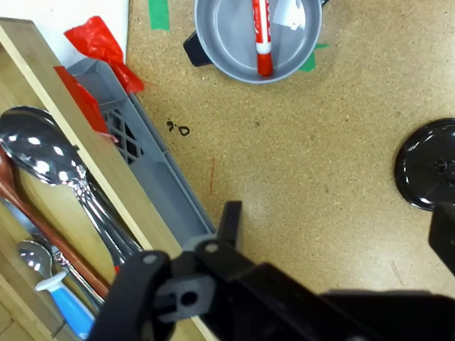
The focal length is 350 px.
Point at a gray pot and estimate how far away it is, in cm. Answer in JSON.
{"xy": [229, 40], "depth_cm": 40.7}
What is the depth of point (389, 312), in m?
0.088
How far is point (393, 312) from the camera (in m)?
0.089
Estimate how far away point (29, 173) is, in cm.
31.1
